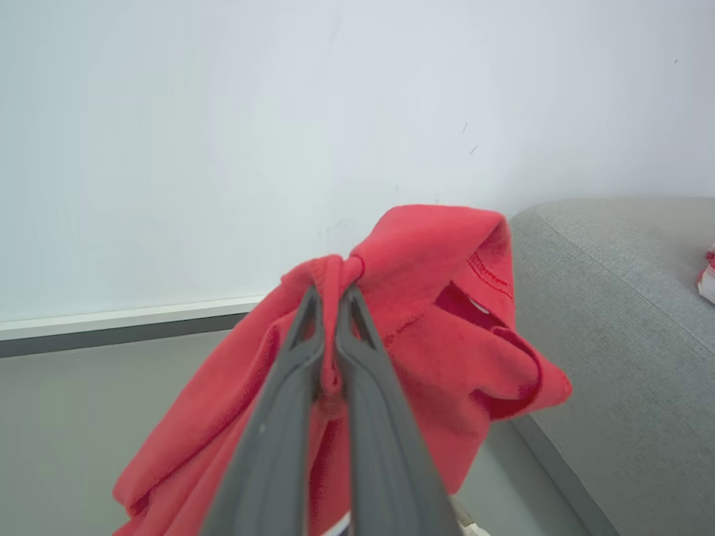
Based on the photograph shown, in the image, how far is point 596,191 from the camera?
2.541 ft

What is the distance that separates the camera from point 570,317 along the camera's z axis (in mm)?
454

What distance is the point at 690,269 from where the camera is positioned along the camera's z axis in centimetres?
42.9

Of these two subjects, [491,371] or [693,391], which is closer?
[491,371]

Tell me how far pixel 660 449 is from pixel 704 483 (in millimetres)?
43

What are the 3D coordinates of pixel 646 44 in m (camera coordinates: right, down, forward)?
(0.459, -0.356, 0.591)

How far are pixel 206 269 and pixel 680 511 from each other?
0.63 m

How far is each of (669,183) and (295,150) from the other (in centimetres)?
88.2

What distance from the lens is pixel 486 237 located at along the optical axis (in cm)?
13.9

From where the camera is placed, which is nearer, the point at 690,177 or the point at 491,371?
the point at 491,371

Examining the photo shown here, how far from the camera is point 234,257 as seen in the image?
54.6 cm

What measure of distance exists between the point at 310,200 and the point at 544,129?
0.41 m

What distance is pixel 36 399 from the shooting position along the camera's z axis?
1.458 feet

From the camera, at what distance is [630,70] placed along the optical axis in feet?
2.01

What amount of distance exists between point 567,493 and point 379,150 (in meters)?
0.53

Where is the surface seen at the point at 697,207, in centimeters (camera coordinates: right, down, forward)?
(56.4, -10.1, 61.9)

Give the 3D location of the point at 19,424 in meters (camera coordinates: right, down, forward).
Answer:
(-0.446, 0.207, 0.415)

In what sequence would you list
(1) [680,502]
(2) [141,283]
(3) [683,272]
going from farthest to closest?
(2) [141,283], (3) [683,272], (1) [680,502]

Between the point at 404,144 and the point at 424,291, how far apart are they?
0.46 meters

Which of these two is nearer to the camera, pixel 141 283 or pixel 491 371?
pixel 491 371

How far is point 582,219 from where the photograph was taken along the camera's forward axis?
504 millimetres

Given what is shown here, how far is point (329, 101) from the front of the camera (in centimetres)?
46.3

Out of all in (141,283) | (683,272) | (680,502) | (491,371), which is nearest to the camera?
(491,371)
